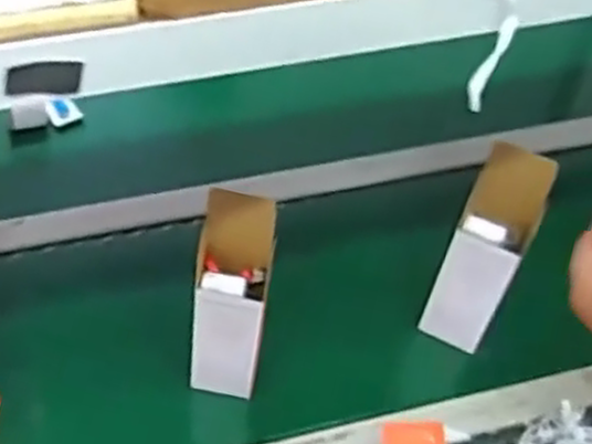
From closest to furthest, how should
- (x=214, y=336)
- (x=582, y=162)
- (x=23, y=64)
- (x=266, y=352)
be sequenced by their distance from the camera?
(x=23, y=64), (x=214, y=336), (x=266, y=352), (x=582, y=162)

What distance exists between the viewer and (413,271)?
102.8 cm

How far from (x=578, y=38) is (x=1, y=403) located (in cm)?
123.9

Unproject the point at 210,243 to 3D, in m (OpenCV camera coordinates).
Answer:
(-0.078, 0.019, 0.765)

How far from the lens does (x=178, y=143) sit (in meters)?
1.162

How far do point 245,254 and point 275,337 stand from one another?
0.863ft

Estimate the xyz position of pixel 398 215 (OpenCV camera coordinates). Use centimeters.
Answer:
(11.9, -0.7, 101.9)

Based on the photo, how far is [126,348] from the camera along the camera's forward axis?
90.5 cm

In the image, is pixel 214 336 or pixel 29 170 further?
pixel 29 170

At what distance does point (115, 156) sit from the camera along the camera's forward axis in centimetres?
114.1

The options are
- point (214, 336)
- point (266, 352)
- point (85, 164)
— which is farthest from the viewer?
point (85, 164)

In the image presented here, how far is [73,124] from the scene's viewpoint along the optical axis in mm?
1109

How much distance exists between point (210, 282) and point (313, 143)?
1.535ft

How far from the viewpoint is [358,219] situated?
3.310ft

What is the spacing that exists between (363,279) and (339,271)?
31mm

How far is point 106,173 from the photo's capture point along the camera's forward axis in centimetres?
114.5

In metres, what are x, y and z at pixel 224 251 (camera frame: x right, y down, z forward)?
(-0.065, 0.026, 0.765)

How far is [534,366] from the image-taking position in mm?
1157

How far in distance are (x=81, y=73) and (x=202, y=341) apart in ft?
1.422

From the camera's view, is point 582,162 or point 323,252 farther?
point 582,162

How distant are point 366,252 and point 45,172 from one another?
1.445 feet

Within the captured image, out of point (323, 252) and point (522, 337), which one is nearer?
point (323, 252)

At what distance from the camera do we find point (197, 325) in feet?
2.576
